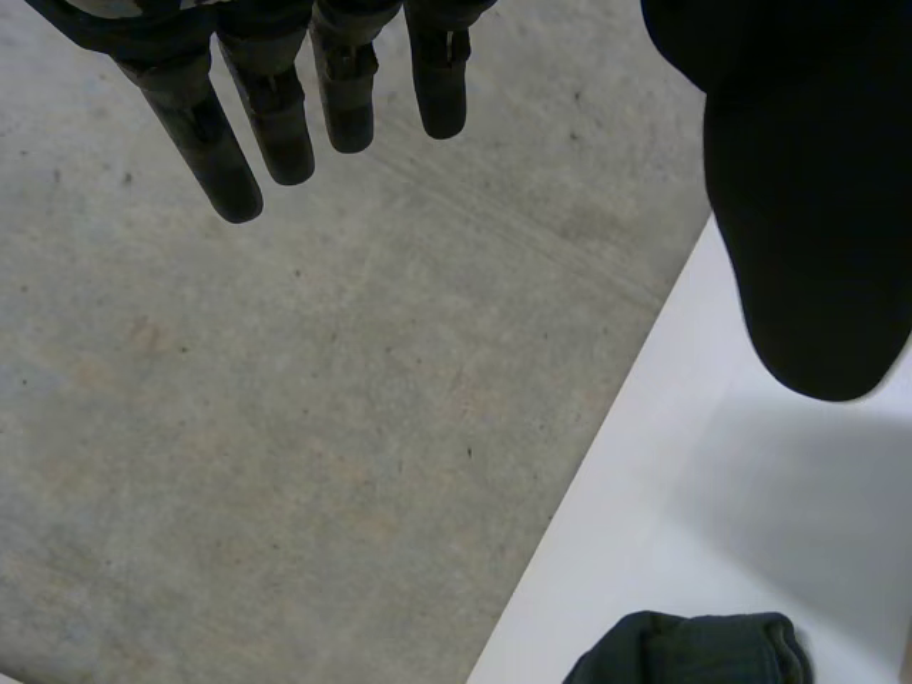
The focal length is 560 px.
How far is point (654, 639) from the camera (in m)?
0.247
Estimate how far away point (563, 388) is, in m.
0.531
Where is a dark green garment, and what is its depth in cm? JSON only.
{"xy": [690, 647], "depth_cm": 22.7}
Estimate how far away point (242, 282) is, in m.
0.505
